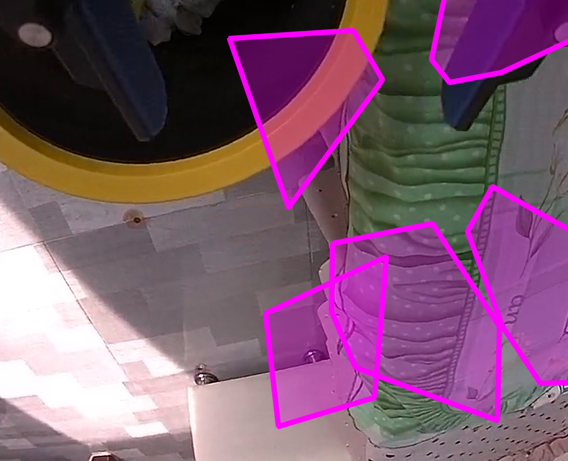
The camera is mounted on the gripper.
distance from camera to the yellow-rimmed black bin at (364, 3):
24.3 cm
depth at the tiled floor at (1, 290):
101.9 cm
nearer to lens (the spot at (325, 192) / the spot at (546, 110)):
The spot at (546, 110)
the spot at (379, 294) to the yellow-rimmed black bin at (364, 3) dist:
33.1 cm
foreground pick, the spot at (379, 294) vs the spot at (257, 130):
The spot at (257, 130)
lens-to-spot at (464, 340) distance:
54.8 cm
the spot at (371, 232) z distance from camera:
45.6 cm
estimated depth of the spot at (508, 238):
43.7 cm
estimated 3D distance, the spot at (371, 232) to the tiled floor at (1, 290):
99.4 cm
